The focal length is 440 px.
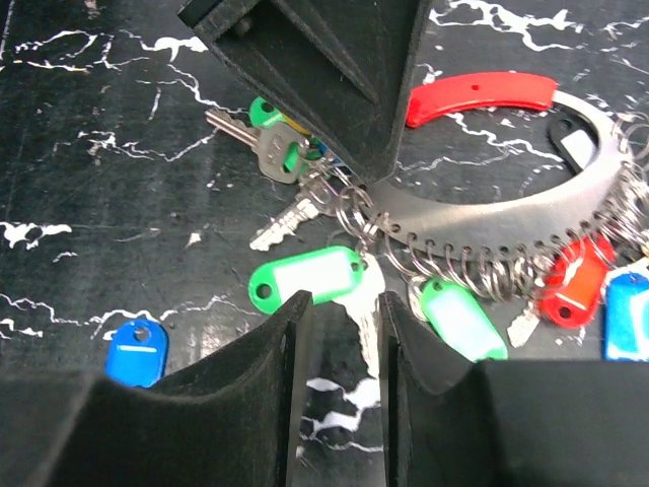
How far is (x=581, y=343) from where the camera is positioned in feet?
0.599

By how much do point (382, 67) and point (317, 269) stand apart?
8.6 centimetres

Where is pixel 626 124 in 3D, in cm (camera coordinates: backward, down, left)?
(-20.8, -6.0, -15.2)

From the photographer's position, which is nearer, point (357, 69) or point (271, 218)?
point (357, 69)

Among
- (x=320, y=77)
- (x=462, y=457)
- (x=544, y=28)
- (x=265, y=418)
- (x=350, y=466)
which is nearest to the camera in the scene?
(x=462, y=457)

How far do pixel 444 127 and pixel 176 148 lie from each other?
125mm

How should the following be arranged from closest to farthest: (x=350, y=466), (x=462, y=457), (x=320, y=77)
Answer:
1. (x=462, y=457)
2. (x=320, y=77)
3. (x=350, y=466)

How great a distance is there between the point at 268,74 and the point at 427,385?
4.10 inches

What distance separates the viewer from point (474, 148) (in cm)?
20.5

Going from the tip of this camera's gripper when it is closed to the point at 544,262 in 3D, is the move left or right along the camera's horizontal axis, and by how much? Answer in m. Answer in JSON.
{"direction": "right", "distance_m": 0.092}

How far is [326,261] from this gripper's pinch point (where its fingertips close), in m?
0.039

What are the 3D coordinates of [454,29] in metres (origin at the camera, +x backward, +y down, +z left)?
(-0.221, -0.110, -0.067)

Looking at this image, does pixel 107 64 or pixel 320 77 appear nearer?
pixel 320 77

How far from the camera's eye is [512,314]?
0.186 metres

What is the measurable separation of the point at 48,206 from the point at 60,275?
3.2cm

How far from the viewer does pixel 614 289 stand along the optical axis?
0.183 m

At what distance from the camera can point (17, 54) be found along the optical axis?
8.61 inches

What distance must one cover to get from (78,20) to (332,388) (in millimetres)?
210

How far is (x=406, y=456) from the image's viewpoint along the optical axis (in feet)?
0.243

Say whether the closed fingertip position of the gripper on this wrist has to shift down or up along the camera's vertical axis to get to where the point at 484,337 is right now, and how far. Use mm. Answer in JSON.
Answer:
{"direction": "down", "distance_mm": 20}

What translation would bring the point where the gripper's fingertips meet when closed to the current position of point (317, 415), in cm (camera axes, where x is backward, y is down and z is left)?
(-2.8, 5.0, 0.9)

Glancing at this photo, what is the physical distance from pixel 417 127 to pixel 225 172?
0.301 ft

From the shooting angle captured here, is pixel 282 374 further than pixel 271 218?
No

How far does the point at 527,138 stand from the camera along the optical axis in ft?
0.676

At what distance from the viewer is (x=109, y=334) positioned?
0.187 m

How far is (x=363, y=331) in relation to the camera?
185 mm

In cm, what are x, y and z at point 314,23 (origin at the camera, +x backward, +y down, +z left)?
(-12.0, -5.9, 0.2)
